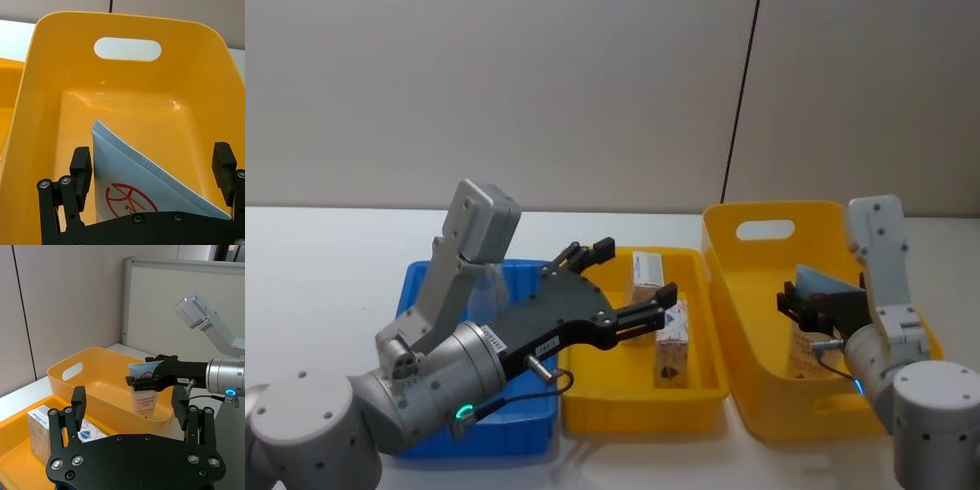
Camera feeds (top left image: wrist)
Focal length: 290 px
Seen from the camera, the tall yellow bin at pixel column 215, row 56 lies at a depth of 31.6 cm.
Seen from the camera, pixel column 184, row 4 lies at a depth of 42.4 cm.
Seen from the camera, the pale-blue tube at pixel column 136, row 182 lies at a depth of 15.8 cm.
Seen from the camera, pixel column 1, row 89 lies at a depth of 32.4 cm.
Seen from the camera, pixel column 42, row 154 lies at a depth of 27.9 cm.
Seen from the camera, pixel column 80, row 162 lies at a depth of 16.4 cm.
